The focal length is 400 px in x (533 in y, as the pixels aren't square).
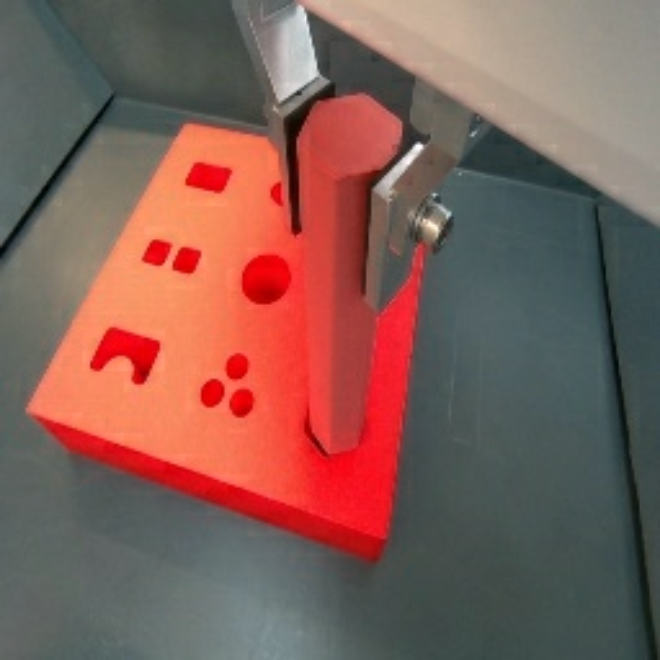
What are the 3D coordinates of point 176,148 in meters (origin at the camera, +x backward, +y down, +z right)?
(-0.352, -0.120, -0.128)

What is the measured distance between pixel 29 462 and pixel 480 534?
1.019 feet

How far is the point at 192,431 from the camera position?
0.782ft

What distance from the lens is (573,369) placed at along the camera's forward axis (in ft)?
1.014

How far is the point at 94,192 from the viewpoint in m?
0.398

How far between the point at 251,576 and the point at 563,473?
21.6cm

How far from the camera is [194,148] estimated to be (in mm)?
351

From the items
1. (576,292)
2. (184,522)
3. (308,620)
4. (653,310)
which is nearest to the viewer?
(308,620)

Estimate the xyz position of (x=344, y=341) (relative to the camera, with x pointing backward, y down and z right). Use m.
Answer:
(-0.162, 0.004, 0.009)

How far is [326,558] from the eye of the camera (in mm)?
254

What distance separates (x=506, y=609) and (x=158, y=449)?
220 millimetres

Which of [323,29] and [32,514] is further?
[323,29]

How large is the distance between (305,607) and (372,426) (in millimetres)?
92

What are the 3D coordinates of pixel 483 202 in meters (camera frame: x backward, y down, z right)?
(-0.388, -0.093, 0.156)

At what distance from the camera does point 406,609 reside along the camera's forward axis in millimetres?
241

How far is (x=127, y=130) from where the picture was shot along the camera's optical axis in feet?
1.444

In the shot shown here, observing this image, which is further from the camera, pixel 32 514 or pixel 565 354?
pixel 565 354

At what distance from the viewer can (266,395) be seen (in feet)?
0.815

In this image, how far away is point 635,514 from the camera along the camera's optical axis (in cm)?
26.4

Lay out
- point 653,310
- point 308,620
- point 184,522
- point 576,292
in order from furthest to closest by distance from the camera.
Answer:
point 576,292, point 653,310, point 184,522, point 308,620

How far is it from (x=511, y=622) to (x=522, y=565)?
27mm

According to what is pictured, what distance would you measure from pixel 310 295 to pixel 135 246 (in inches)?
8.06

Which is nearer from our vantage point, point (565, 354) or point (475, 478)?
point (475, 478)
